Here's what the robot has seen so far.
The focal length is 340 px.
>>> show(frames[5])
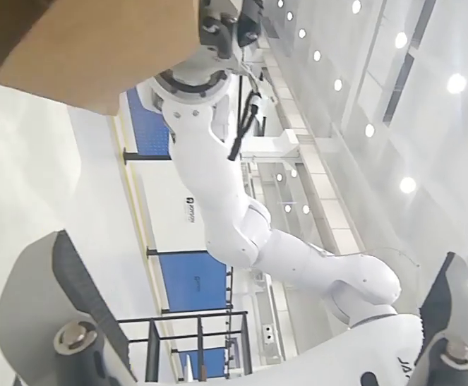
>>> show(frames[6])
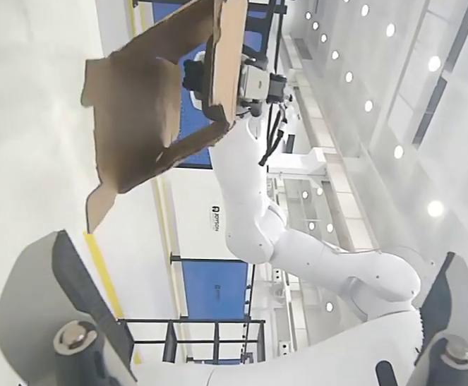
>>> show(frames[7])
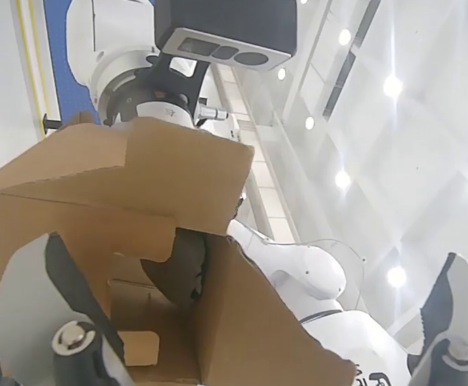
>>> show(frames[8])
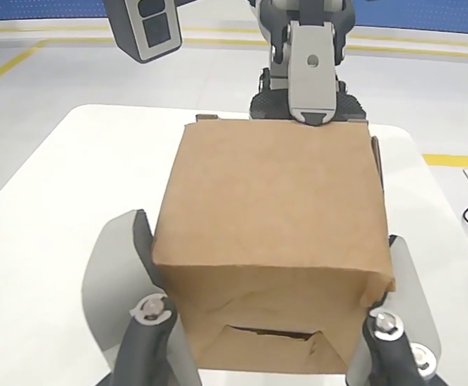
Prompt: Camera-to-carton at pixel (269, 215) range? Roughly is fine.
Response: 0.1 meters.

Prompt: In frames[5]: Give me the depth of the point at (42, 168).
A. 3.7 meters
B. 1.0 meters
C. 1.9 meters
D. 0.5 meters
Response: D.

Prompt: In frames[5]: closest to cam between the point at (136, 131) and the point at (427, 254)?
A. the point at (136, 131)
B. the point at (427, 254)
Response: A.

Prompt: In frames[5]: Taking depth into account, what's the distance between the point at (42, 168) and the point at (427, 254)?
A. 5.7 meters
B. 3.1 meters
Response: A.

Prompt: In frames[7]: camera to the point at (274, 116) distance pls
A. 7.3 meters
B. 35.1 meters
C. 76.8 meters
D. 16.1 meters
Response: A.

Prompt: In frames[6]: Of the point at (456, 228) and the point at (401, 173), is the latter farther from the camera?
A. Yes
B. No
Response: A.

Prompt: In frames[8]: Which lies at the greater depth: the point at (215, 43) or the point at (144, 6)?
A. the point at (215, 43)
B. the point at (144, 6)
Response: A.

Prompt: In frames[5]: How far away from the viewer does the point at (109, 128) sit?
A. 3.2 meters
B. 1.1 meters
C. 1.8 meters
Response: A.

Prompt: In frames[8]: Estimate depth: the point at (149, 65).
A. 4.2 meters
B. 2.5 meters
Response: B.

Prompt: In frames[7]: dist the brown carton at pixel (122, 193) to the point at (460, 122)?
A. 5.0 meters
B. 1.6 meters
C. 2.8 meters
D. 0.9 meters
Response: A.

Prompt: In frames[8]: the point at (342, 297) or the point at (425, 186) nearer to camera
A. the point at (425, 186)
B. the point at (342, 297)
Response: B.

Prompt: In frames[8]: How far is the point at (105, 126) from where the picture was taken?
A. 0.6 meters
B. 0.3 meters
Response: A.

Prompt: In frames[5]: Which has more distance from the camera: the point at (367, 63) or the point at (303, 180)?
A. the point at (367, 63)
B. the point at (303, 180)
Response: B.

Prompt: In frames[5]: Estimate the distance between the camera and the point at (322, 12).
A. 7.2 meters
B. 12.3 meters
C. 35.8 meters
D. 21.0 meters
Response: A.

